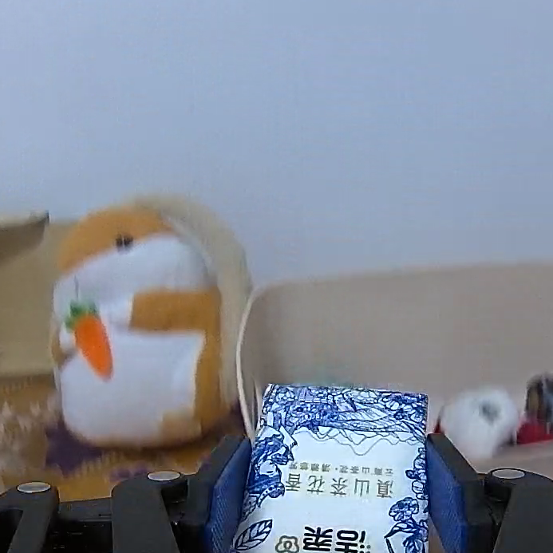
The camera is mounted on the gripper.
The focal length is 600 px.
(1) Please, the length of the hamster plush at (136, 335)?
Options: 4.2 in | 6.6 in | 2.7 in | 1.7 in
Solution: 6.6 in
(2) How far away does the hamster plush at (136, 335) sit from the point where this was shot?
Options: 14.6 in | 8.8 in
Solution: 14.6 in
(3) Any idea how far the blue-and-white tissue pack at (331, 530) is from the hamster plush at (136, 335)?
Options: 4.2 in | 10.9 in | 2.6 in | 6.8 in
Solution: 10.9 in
